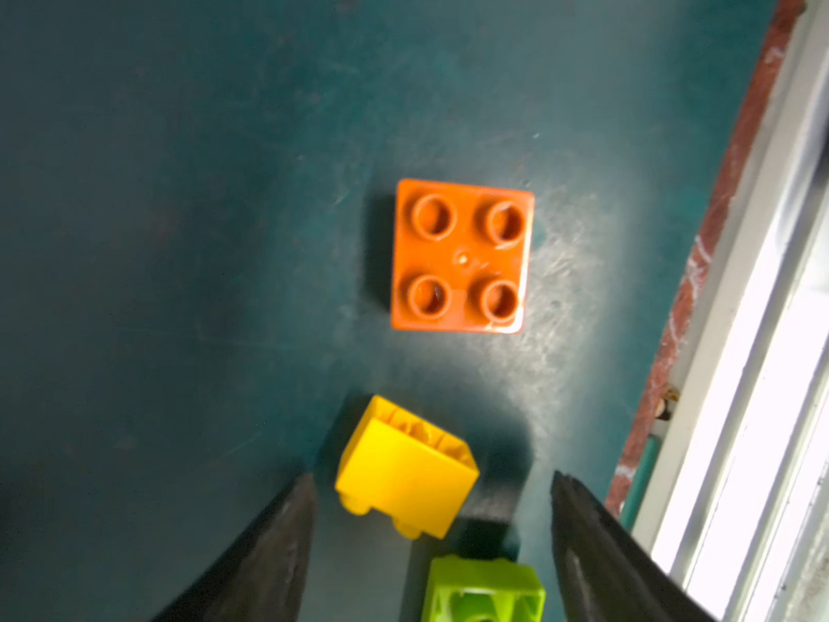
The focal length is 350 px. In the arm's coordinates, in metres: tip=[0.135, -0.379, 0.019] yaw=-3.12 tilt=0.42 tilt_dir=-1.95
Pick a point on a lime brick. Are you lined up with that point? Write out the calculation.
Lime brick: pixel (483, 590)
Going straight down, the gripper lands at: (437, 498)
Error right in the image ≈ 0.012 m
Error up in the image ≈ -0.025 m
Image right, in the arm's axes = (cos(yaw), sin(yaw)) = (cos(-3.12), sin(-3.12)) = (-1.000, -0.022)
Image up, in the arm's axes = (-sin(yaw), cos(yaw)) = (0.022, -1.000)
Move = error right × image right + error up × image up = 0.012 × (-1.000, -0.022) + (-0.025) × (0.022, -1.000) = (-0.013, 0.025) m
New position = tip + move = (0.135, -0.379) + (-0.013, 0.025) = (0.122, -0.354) m
Distance to move = √((-0.013)² + 0.025²) = 0.028 m
Lined up (within 0.02 m)? 0.028 ≥ 0.02, so no
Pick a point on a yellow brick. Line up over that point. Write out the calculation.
Yellow brick: pixel (408, 463)
Going straight down, the gripper lands at: (437, 498)
Error right in the image ≈ -0.008 m
Error up in the image ≈ 0.013 m
Image right, in the arm's axes = (cos(yaw), sin(yaw)) = (cos(-3.12), sin(-3.12)) = (-1.000, -0.022)
Image up, in the arm's axes = (-sin(yaw), cos(yaw)) = (0.022, -1.000)
Move = error right × image right + error up × image up = -0.008 × (-1.000, -0.022) + 0.013 × (0.022, -1.000) = (0.008, -0.013) m
New position = tip + move = (0.135, -0.379) + (0.008, -0.013) = (0.143, -0.392) m
Distance to move = √(0.008² + (-0.013)²) = 0.015 m
Lined up before the move (within 0.02 m)? 0.015 < 0.02, so yes
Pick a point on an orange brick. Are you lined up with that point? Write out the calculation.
Orange brick: pixel (462, 255)
Going straight down, the gripper lands at: (437, 498)
Error right in the image ≈ 0.004 m
Error up in the image ≈ 0.062 m
Image right, in the arm's axes = (cos(yaw), sin(yaw)) = (cos(-3.12), sin(-3.12)) = (-1.000, -0.022)
Image up, in the arm's axes = (-sin(yaw), cos(yaw)) = (0.022, -1.000)
Move = error right × image right + error up × image up = 0.004 × (-1.000, -0.022) + 0.062 × (0.022, -1.000) = (-0.003, -0.062) m
New position = tip + move = (0.135, -0.379) + (-0.003, -0.062) = (0.132, -0.441) m
Distance to move = √((-0.003)² + (-0.062)²) = 0.062 m
Lined up (within 0.02 m)? 0.062 ≥ 0.02, so no
